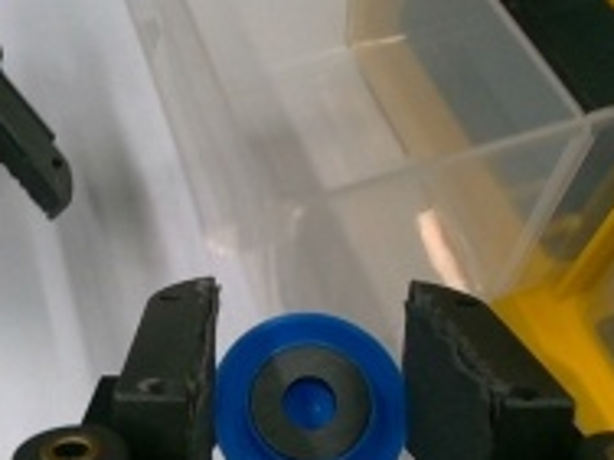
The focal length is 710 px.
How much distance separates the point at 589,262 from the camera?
20.0 cm

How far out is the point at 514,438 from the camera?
69mm

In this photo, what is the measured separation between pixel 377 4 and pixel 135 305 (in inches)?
5.06

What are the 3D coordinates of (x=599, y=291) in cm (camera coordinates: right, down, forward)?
(8.2, 1.8, 20.8)

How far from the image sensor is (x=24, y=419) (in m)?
0.213

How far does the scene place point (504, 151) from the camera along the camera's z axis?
0.476ft

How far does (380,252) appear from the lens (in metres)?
0.162

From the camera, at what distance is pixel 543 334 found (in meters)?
0.213

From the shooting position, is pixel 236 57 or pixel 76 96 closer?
pixel 236 57

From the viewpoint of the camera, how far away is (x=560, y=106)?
6.49 inches

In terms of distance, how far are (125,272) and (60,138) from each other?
69 millimetres

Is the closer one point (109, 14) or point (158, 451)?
point (158, 451)

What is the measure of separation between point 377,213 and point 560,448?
0.266 ft

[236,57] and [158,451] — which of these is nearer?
[158,451]

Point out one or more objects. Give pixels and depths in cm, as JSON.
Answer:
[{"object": "drawer", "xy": [285, 106], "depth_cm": 28.5}, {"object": "blue disc", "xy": [308, 412], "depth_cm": 8.4}]

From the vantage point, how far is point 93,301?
237 mm

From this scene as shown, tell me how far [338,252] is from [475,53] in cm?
7.6

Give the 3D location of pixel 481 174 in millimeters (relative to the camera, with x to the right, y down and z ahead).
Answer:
(35, -11, 151)
